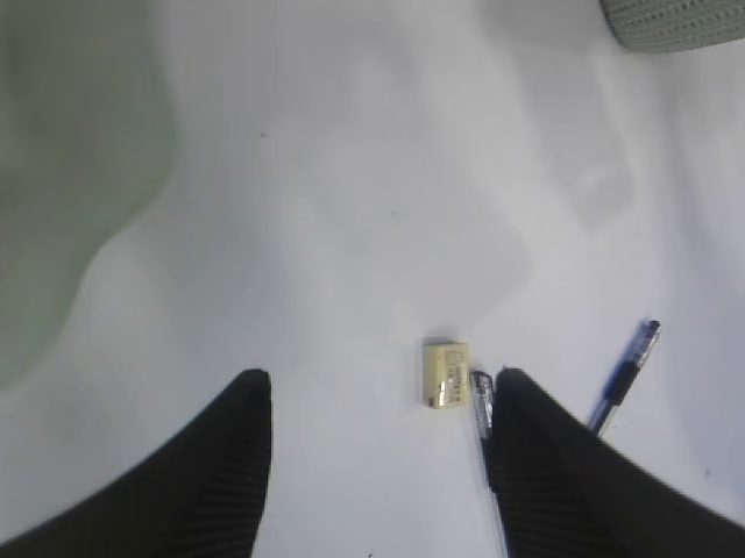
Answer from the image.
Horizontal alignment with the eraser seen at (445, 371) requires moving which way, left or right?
right

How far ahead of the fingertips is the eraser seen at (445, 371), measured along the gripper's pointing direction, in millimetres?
155

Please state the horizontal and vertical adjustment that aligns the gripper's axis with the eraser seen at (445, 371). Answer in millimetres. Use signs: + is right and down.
(34, 87)

